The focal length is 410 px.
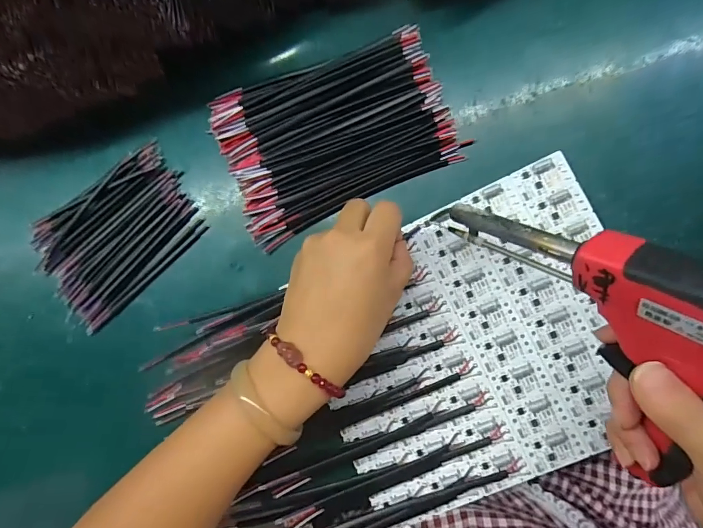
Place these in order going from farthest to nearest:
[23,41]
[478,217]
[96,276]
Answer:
[96,276] → [23,41] → [478,217]

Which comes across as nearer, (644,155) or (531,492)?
(644,155)

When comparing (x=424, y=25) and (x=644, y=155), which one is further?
(x=424, y=25)

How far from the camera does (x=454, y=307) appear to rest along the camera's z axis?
312mm

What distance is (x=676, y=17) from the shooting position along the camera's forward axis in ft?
0.97

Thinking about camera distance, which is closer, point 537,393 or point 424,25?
point 537,393

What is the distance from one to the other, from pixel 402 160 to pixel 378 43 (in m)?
0.09

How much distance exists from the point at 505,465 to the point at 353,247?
19.8 centimetres

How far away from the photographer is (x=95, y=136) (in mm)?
380

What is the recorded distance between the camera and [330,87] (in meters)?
0.33

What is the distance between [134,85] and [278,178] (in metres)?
0.15

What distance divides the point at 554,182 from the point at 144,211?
0.33m

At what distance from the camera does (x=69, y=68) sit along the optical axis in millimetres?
315

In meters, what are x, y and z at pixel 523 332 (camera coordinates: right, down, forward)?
(0.127, 0.050, 0.302)

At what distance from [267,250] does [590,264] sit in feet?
0.76

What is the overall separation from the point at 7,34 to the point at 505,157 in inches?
14.06

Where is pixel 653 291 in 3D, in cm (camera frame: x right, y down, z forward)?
(13.2, 1.2, 18.0)

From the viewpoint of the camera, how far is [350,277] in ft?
0.81

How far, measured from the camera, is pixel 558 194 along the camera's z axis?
0.30 m

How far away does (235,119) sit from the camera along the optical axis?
331 millimetres

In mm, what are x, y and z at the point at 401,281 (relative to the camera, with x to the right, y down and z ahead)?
(34, 12, 280)

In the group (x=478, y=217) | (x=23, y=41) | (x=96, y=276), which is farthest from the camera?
(x=96, y=276)

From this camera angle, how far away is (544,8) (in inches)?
12.13
